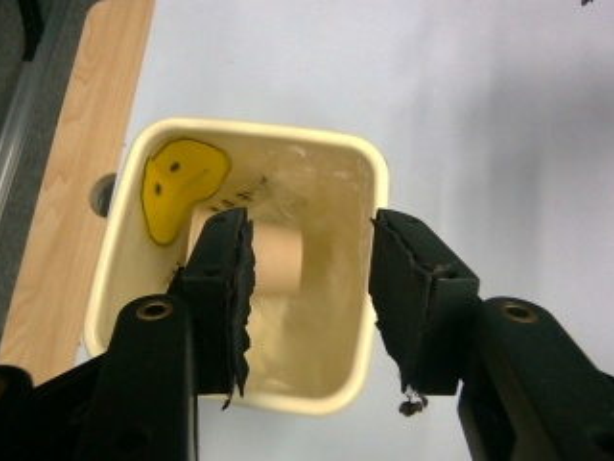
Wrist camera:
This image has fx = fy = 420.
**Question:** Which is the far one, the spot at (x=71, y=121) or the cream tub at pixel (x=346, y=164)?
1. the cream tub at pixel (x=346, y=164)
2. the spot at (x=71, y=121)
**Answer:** 2

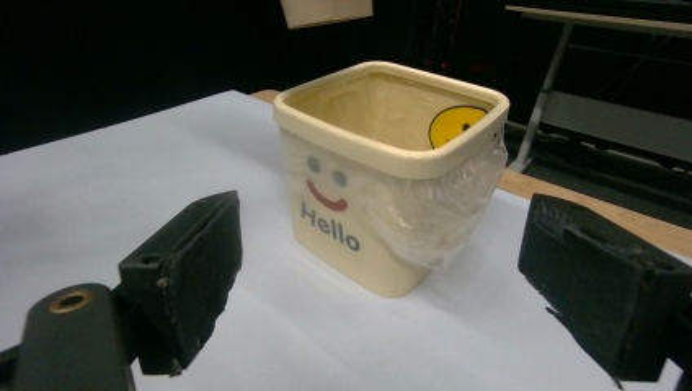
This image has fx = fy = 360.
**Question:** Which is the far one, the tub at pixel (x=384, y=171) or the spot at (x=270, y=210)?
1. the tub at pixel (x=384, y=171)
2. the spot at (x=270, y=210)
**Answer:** 2

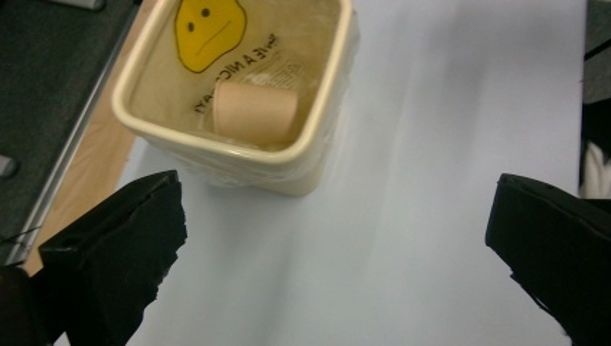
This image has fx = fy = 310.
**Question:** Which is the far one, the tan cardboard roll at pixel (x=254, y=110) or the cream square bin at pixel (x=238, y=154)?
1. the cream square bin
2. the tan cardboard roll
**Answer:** 2

